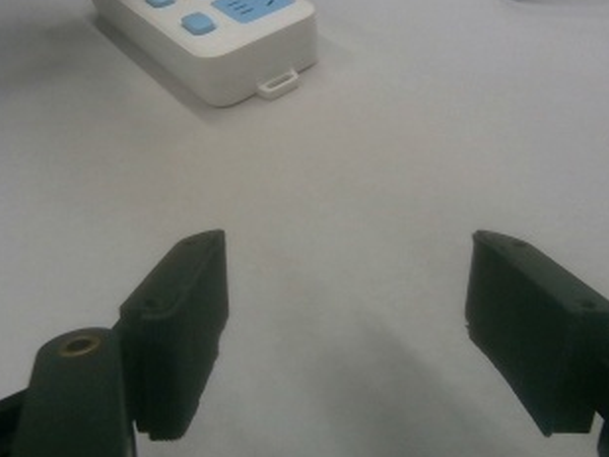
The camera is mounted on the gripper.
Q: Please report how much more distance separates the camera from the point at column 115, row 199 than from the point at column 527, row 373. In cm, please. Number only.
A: 10.5
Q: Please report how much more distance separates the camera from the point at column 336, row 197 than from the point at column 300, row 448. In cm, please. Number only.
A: 5.6
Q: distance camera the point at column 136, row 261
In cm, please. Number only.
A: 16.2
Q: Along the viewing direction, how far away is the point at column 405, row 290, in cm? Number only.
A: 14.6
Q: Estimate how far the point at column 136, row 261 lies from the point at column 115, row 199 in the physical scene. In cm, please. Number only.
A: 3.6
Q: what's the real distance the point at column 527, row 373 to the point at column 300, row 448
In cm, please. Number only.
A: 6.8
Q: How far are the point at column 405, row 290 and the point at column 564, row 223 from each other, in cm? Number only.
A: 6.9
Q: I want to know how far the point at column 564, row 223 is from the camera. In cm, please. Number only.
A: 15.9
